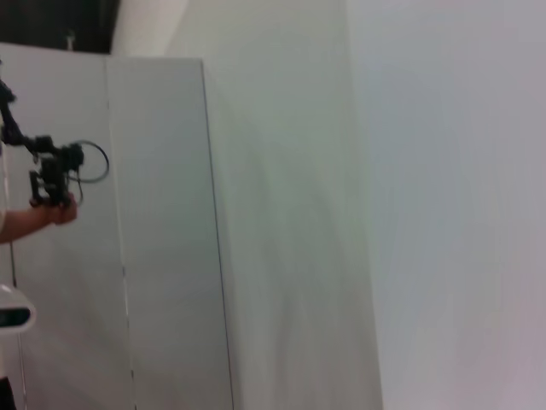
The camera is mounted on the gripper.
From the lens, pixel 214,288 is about 1.62 m away.
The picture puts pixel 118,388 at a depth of 1.53 m.
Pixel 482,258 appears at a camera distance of 0.56 m.
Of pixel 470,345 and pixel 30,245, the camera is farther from pixel 30,245.
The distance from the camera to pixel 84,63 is 1.52 m.
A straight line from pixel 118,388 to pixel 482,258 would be 1.29 m long.
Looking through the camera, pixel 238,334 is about 1.53 m away.
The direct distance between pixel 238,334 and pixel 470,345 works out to 1.01 m.
